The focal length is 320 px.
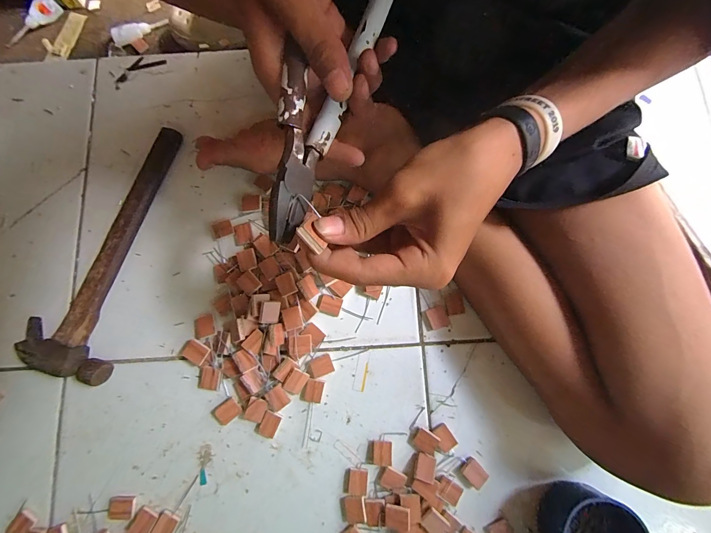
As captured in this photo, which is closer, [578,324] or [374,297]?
[578,324]

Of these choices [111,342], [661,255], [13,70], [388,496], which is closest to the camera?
[661,255]

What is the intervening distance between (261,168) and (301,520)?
0.37 m

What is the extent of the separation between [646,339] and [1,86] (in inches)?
30.40

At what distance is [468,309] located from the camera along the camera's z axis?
0.36m

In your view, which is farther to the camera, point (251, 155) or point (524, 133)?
point (251, 155)

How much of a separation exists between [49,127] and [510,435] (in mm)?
666

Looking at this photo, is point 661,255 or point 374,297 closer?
point 661,255

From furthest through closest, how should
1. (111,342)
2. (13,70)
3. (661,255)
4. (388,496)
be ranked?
(13,70) > (111,342) > (388,496) > (661,255)

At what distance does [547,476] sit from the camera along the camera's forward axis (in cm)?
33.8

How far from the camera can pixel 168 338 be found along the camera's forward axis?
365 millimetres

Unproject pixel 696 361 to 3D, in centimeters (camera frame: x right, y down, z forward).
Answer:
(25.8, 7.1, 24.4)

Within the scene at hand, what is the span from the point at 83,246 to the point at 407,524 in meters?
0.47

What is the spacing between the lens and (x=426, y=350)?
36.2 cm

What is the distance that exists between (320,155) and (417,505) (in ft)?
1.13

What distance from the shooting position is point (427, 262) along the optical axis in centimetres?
18.7

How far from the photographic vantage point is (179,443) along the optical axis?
346mm

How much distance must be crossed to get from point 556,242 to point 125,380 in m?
0.47

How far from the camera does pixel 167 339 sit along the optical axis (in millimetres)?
365

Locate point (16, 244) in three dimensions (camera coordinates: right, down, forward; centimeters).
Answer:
(-40.5, -2.7, 38.7)

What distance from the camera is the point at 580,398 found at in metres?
0.28

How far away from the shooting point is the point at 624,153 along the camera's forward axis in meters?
0.28

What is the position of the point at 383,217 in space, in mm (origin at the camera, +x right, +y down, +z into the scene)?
(17, -29, 195)
